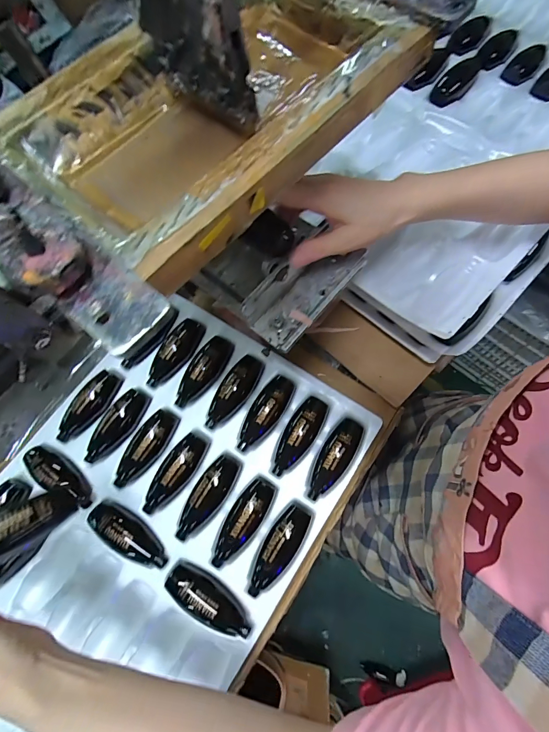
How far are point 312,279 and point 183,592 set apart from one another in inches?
14.05

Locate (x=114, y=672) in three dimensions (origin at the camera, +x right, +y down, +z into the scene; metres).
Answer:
(-0.118, 0.234, 0.271)

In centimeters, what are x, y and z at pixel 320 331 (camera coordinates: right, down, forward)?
(6.9, -4.8, 48.1)

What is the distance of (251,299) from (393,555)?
1.339 feet

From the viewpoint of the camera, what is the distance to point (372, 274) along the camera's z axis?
0.392 metres

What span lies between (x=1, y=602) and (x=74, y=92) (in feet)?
1.628

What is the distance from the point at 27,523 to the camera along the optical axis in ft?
1.017

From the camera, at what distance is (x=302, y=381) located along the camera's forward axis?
0.441 metres

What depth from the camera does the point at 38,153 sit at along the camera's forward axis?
0.222 metres

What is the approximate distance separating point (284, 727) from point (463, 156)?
64.2 cm

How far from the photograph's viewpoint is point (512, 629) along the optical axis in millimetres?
162

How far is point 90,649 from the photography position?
0.377 m

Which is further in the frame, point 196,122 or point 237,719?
point 237,719

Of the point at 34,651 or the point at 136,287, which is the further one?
the point at 34,651

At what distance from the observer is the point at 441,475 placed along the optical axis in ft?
1.096

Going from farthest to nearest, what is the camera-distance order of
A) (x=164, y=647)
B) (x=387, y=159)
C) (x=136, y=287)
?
1. (x=387, y=159)
2. (x=164, y=647)
3. (x=136, y=287)

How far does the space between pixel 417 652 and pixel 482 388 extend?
919 mm

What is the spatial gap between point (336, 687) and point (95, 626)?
3.265 feet

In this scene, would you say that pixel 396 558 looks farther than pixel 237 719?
Yes

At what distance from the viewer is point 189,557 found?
0.398 meters

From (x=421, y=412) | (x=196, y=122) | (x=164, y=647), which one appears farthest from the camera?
(x=421, y=412)

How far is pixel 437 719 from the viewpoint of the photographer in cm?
17.5

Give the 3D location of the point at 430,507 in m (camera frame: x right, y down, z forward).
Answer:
(0.160, 0.143, 0.330)
